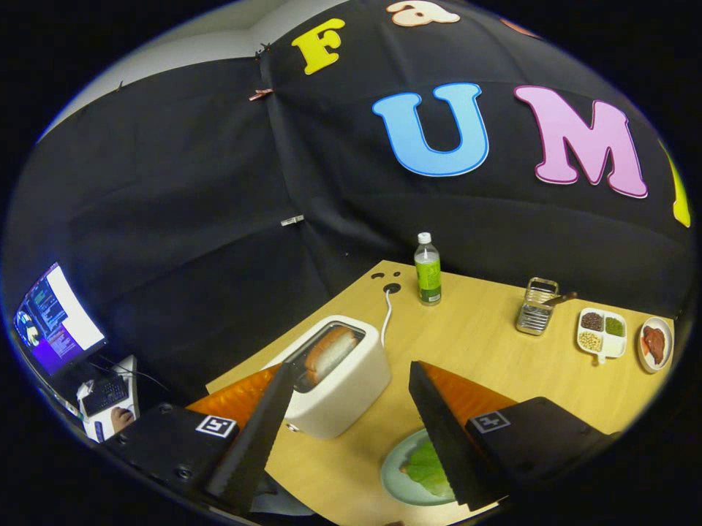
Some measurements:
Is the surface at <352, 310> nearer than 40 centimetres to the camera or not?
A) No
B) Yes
A
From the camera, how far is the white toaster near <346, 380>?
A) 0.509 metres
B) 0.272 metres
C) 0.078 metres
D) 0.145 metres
B
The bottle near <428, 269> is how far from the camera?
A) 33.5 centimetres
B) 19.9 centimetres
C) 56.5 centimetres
C
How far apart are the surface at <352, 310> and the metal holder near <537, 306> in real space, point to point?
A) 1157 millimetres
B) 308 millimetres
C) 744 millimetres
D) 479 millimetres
D
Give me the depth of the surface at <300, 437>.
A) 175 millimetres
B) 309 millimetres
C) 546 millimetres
B
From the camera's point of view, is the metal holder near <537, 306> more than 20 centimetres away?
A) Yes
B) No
A
